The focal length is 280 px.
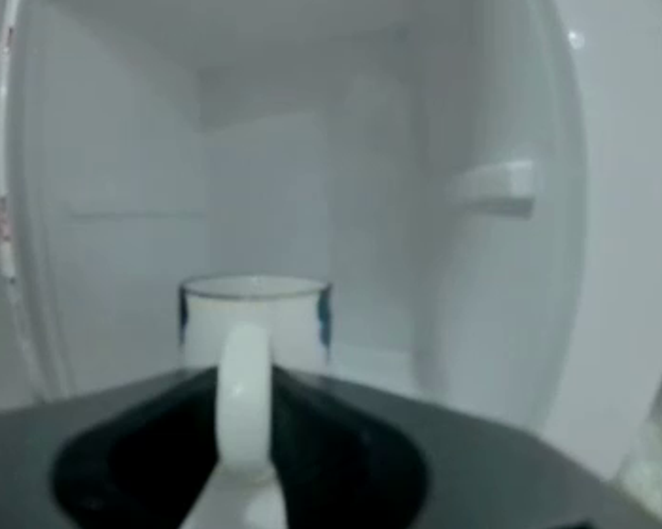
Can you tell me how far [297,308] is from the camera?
115 mm

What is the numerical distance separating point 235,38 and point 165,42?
0.199 feet

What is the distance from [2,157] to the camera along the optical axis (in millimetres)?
87

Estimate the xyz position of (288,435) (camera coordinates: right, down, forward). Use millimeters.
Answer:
(-12, 58, 91)

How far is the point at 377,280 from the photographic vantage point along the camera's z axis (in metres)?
0.247

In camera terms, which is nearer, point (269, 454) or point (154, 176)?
point (269, 454)

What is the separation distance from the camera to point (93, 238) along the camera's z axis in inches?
5.55

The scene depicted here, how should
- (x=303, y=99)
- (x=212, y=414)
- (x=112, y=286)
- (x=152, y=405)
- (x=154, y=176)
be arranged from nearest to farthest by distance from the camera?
(x=152, y=405)
(x=212, y=414)
(x=112, y=286)
(x=154, y=176)
(x=303, y=99)

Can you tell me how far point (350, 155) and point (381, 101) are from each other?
0.050 m

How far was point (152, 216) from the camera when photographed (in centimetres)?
18.9

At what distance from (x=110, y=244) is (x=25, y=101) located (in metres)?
0.109

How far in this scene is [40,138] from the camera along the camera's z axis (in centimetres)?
9.7

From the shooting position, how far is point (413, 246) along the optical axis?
0.234 metres

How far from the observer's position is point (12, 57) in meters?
0.073

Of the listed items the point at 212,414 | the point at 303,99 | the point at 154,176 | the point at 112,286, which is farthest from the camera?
the point at 303,99

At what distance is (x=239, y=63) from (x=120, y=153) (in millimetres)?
143

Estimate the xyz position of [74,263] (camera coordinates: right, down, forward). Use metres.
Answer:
(-0.155, 0.004, 0.129)

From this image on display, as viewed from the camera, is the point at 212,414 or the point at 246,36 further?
the point at 246,36

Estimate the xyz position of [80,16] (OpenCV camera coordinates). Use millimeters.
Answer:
(-154, -167, 97)

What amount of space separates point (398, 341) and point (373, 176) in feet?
0.463

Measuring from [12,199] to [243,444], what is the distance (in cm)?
18.4

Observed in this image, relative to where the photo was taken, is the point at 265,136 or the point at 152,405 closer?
the point at 152,405

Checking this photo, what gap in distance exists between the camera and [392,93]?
20.7 centimetres
